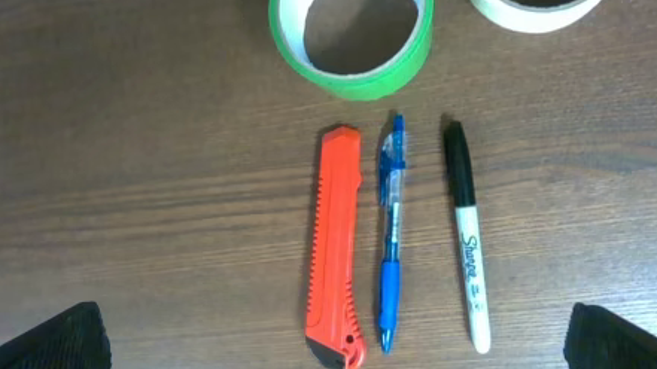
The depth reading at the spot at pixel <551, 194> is 283 mm.
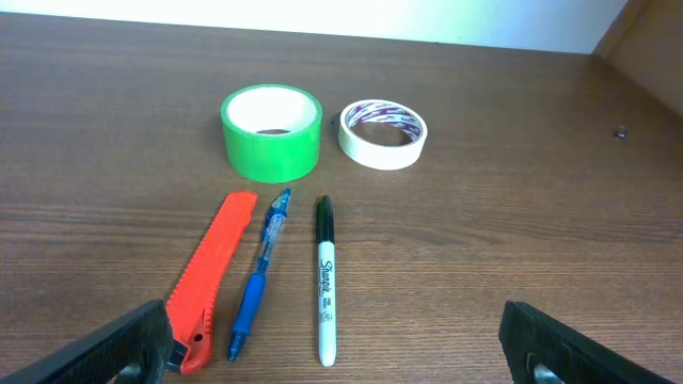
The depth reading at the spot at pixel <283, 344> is 219 mm.
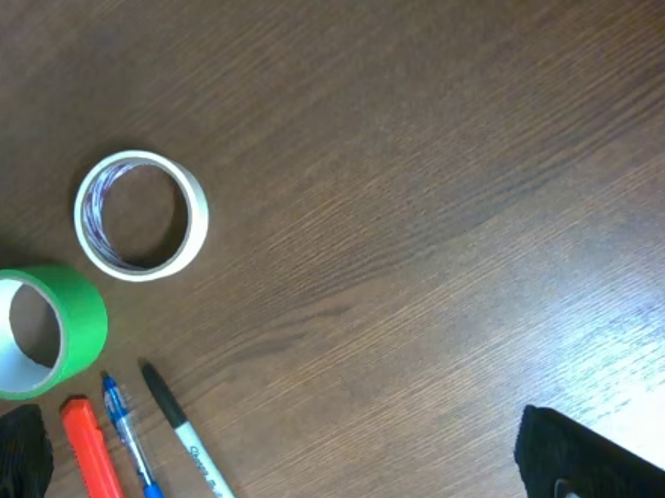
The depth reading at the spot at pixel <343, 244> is 349 mm.
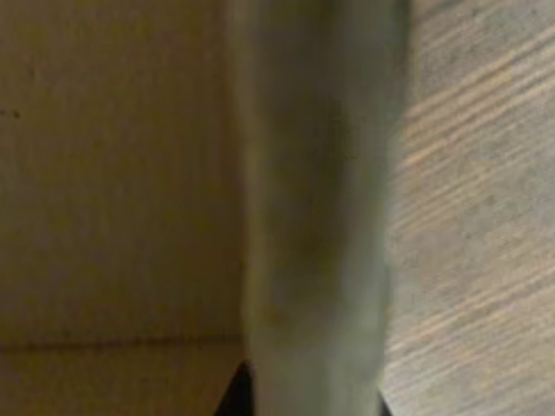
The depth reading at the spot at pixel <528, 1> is 123 mm.
